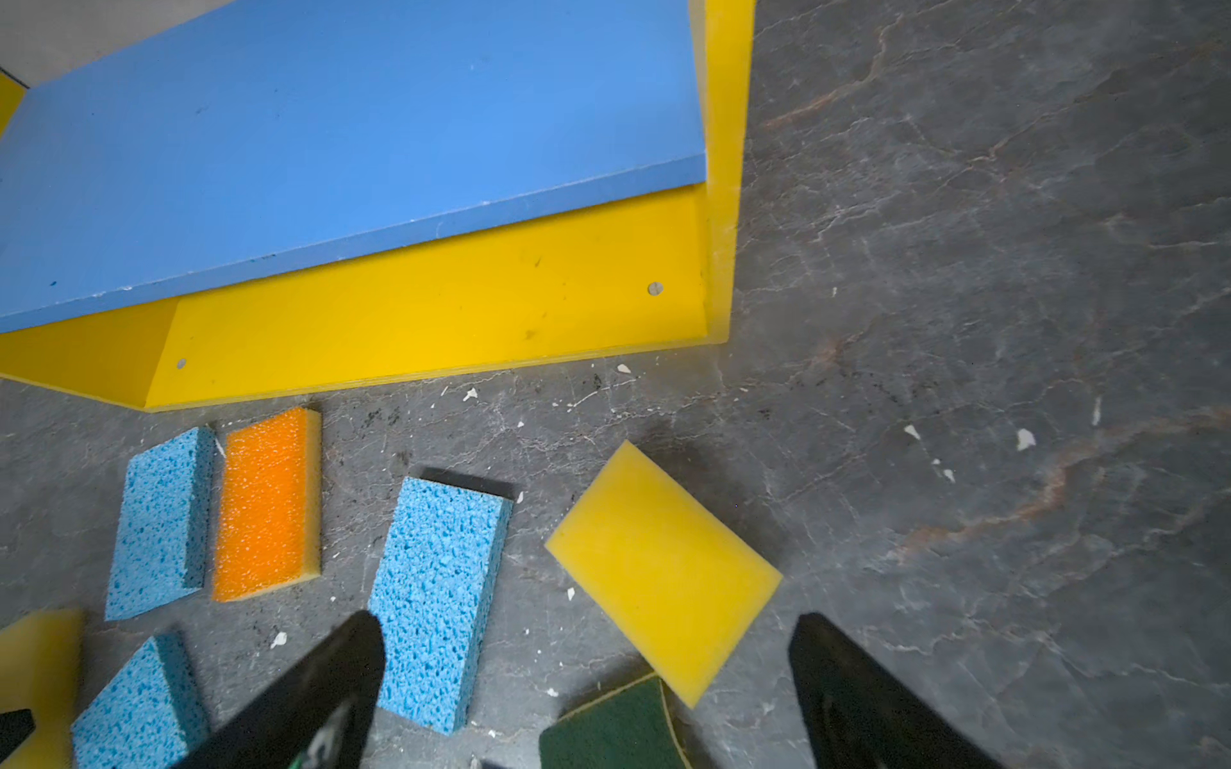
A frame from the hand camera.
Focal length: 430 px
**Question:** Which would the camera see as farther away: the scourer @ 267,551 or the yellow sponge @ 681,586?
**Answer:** The scourer.

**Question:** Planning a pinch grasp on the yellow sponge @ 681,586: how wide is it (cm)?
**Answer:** Approximately 6.8cm.

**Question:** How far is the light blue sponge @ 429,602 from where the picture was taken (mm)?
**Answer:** Approximately 255mm.

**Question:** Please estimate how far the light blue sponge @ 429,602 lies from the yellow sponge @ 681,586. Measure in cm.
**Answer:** Approximately 15.0cm.

